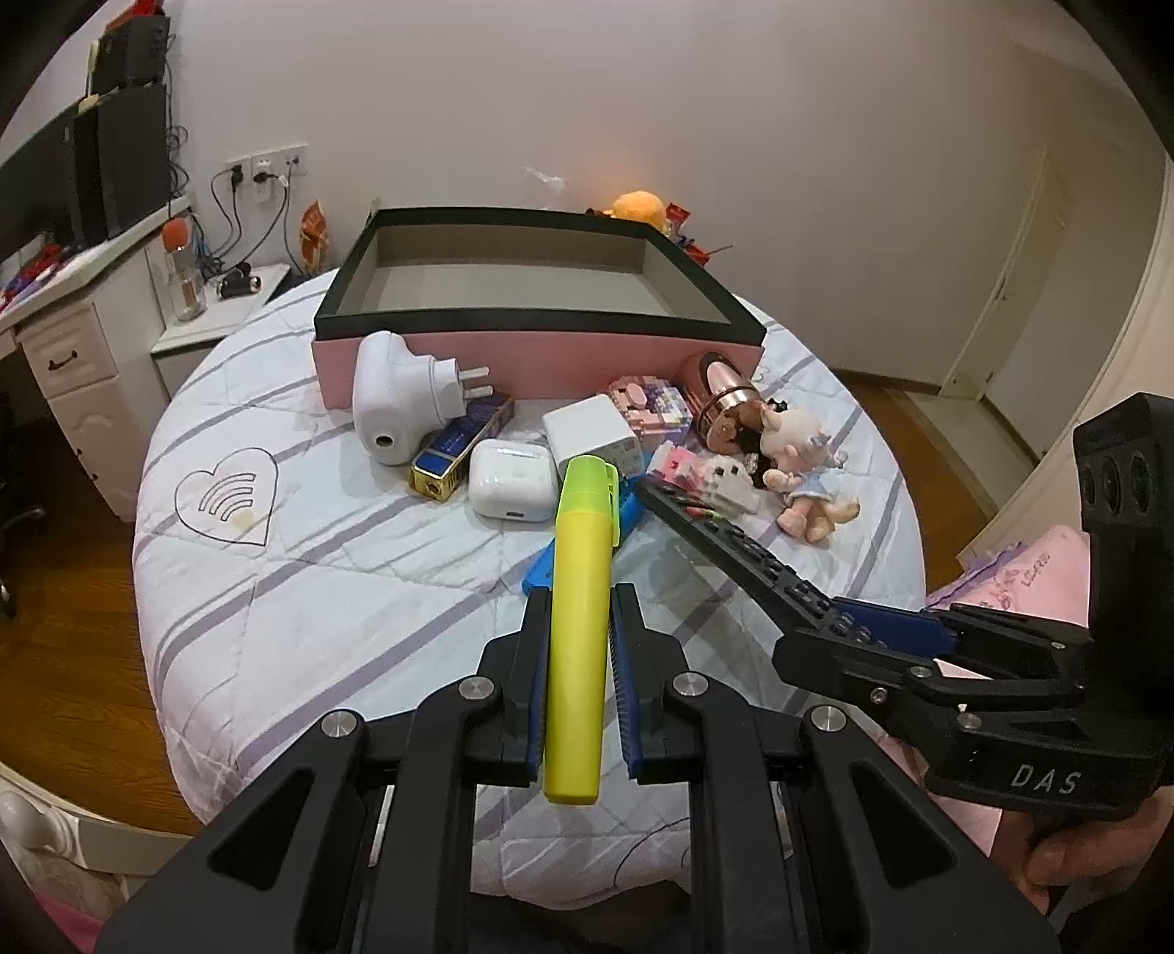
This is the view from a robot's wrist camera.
If someone dragged the yellow highlighter at <580, 624> to the box at <540, 323>, would that drag bring the object closer to the camera or farther from it? Farther.
Which direction on screen, down or up, brings the yellow highlighter at <580, 624> to the box at <540, 323>? Up.
Assess: is the yellow highlighter at <580, 624> narrow enough for a finger spread of 0.029 m? Yes.
